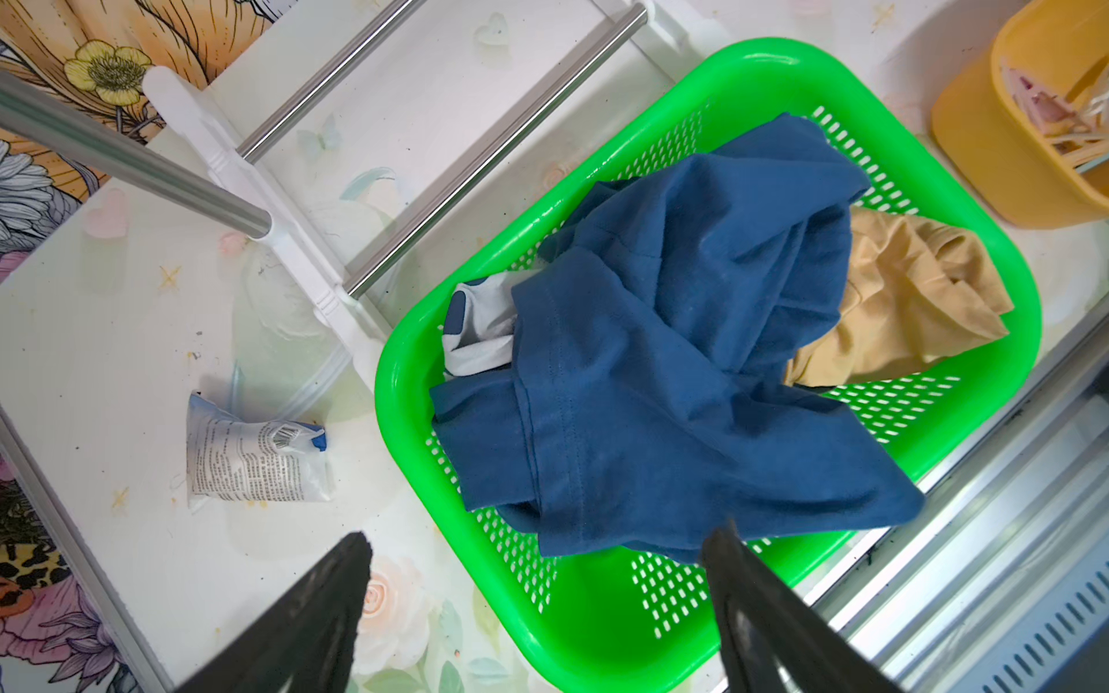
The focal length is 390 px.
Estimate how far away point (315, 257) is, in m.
0.334
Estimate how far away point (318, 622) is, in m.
0.068
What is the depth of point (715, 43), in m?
0.319
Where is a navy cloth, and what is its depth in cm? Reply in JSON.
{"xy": [641, 434], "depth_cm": 20.8}
